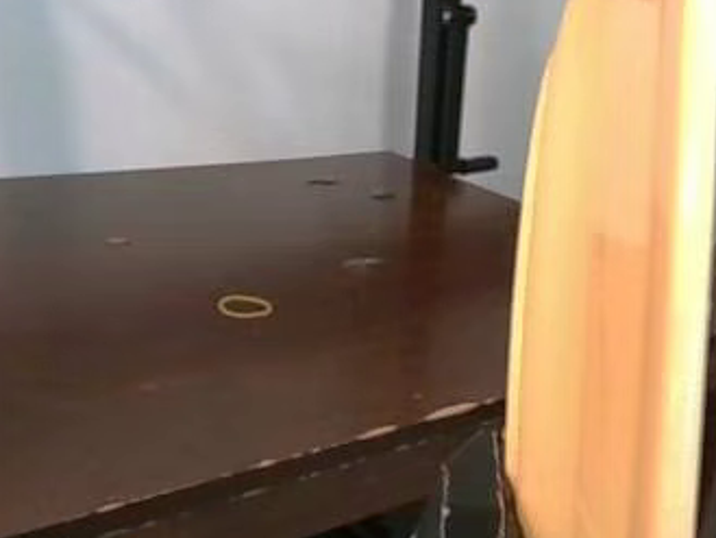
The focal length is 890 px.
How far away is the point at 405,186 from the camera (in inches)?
38.72

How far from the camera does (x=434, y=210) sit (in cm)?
90.9

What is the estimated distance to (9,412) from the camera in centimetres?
47.8

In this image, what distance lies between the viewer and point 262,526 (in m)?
0.438

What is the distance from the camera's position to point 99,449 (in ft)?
1.452

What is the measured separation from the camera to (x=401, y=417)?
0.483m

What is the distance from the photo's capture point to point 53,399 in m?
0.492

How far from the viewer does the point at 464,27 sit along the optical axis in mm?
1433

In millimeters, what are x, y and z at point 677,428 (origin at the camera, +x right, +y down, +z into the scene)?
(21, 10, 56)

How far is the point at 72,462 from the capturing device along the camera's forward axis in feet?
1.415
